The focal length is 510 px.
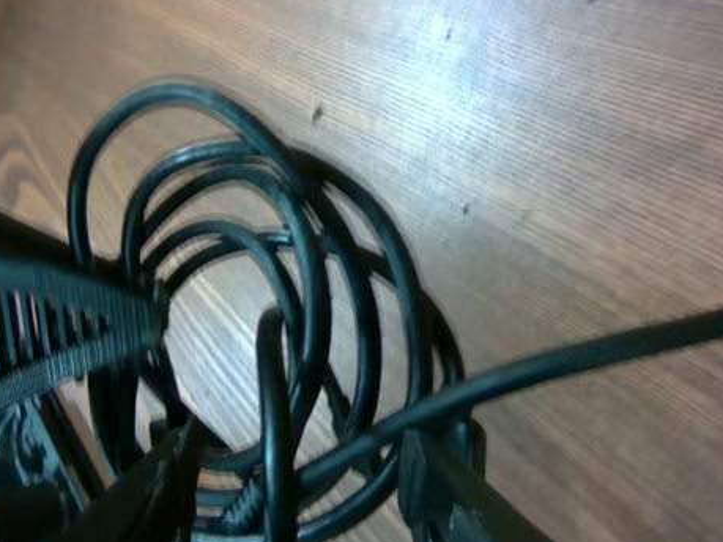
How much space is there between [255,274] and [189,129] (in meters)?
0.135

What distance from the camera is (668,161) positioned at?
20.8 cm

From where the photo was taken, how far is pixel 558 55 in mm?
232

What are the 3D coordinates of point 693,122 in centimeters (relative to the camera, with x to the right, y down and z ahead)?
(12.4, -5.6, 20.4)

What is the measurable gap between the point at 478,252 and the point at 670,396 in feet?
0.304

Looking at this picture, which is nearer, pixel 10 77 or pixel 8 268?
pixel 8 268

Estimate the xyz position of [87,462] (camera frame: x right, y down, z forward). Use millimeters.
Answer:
(-240, 168, 423)

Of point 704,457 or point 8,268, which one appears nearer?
point 8,268

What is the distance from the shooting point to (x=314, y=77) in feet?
1.016

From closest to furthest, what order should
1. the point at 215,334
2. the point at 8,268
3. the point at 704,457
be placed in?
1. the point at 8,268
2. the point at 704,457
3. the point at 215,334

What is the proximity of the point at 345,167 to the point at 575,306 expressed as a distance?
5.51 inches

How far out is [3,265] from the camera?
12.9 centimetres

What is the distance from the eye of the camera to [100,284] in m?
0.140

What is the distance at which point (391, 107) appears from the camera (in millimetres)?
277

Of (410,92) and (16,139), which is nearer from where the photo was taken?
(410,92)

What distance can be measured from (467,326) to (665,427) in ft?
0.276

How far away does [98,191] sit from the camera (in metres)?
0.449

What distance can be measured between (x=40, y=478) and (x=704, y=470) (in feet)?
1.564

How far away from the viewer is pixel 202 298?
1.170ft

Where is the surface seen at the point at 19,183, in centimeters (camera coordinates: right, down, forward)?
(-40.1, -10.3, 55.6)

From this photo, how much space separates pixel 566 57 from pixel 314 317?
0.607 feet

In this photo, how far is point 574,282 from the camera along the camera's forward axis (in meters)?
0.224

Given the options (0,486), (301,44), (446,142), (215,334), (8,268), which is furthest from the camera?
(0,486)
